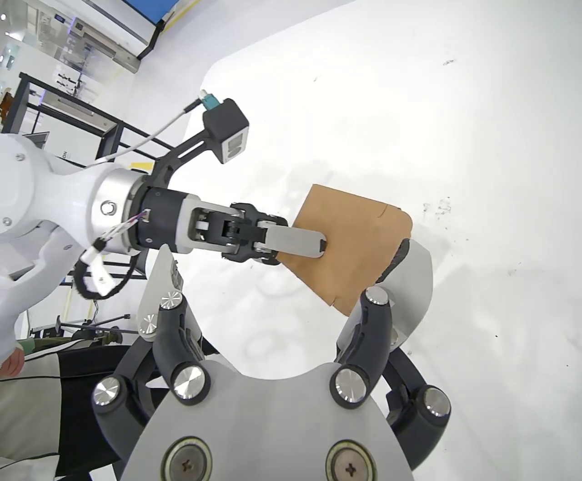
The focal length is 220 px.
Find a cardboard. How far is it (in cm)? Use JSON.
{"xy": [364, 231], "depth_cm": 16.6}
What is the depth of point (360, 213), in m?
0.171
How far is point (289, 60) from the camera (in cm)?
37.3
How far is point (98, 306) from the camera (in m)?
2.288
